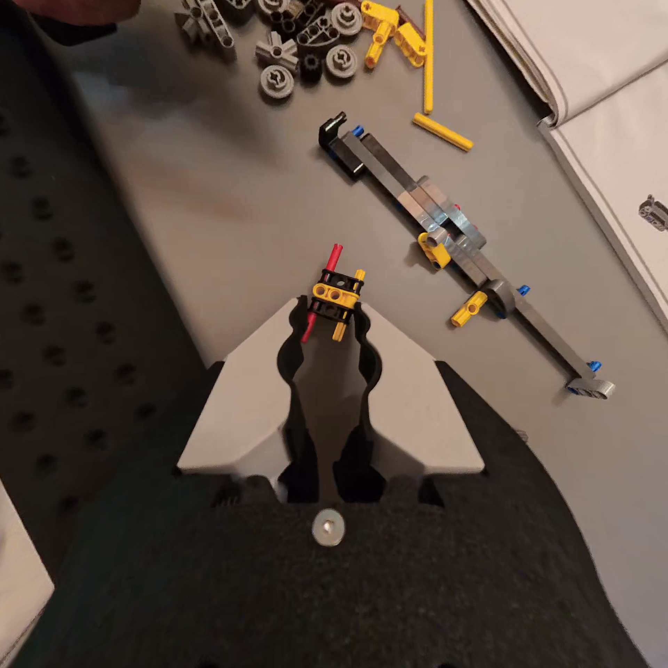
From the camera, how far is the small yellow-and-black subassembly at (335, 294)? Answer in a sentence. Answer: The small yellow-and-black subassembly at (335, 294) sits 0.144 metres from the camera.
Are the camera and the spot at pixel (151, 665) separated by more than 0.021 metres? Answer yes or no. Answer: Yes
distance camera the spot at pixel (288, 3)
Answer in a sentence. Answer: The spot at pixel (288, 3) lies at roughly 0.159 metres from the camera.
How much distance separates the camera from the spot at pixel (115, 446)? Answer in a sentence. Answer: Looking through the camera, the spot at pixel (115, 446) is about 0.129 metres away.
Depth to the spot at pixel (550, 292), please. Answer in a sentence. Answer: The camera sees the spot at pixel (550, 292) at a depth of 0.175 metres.
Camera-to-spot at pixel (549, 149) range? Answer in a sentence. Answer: Seen from the camera, the spot at pixel (549, 149) lies at a depth of 0.179 metres.
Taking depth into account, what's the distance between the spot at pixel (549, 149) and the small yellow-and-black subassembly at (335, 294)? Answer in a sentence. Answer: A string stretched from the spot at pixel (549, 149) to the small yellow-and-black subassembly at (335, 294) would measure 0.172 metres.
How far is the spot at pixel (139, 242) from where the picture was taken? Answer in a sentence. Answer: Along the camera's viewing axis, the spot at pixel (139, 242) is 0.146 metres out.
